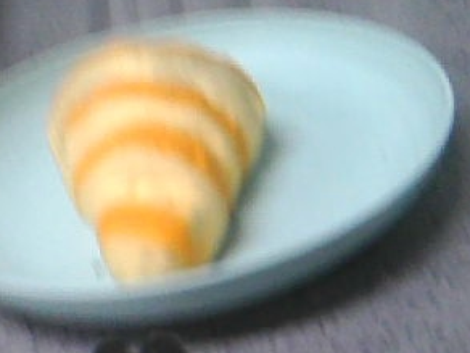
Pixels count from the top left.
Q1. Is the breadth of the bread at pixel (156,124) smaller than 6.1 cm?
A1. no

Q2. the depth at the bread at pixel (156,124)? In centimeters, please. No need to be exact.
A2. 26 cm

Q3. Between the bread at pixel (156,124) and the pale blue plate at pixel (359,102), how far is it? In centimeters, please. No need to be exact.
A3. 10 cm

